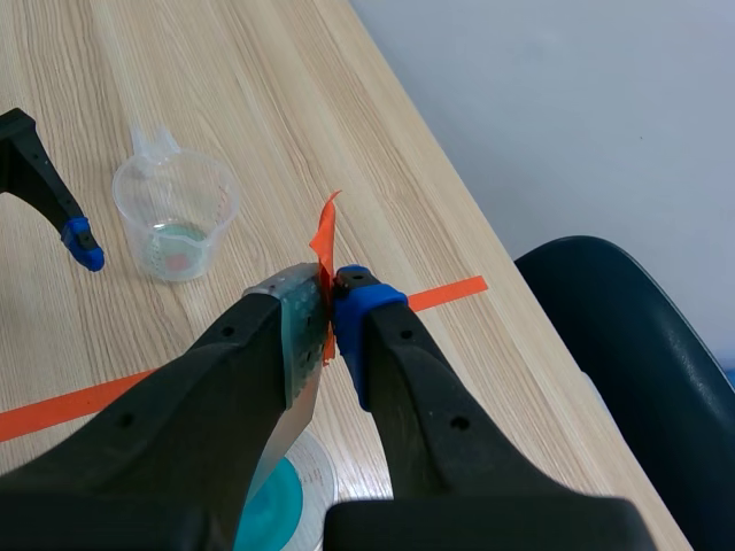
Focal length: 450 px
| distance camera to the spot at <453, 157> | 1067 millimeters. |
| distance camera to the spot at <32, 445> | 304 millimeters. |
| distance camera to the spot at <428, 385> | 76 millimeters. |
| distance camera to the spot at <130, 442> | 60 millimeters. |
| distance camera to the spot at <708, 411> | 492 millimeters. |
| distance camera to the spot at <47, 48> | 482 millimeters. |
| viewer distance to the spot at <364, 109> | 624 millimeters. |
